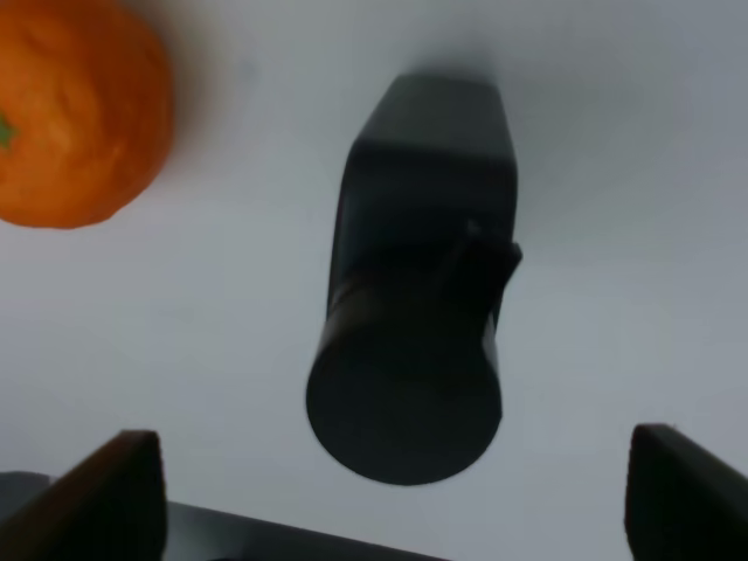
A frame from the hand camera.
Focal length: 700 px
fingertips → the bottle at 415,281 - 3.1 cm
